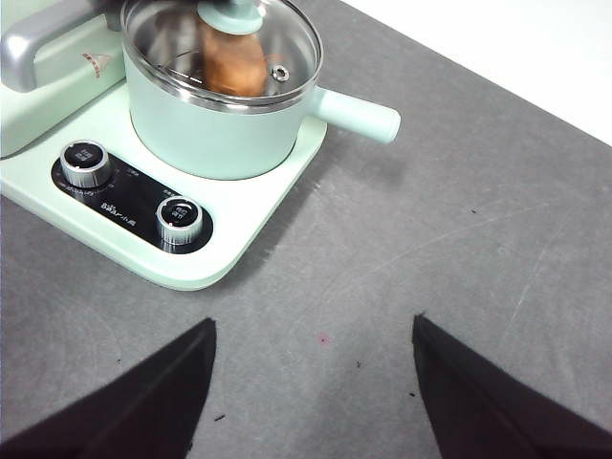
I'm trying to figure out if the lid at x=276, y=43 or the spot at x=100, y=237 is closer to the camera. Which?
I'd say the spot at x=100, y=237.
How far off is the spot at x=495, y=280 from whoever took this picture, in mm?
The camera is 474 mm from the spot at x=495, y=280.
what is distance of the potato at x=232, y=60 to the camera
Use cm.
Around 34.5 cm.
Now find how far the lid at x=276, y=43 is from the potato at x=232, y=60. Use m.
Looks like 0.053 m.
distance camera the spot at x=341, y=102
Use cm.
38.0 cm, roughly.
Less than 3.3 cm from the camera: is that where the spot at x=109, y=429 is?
No.
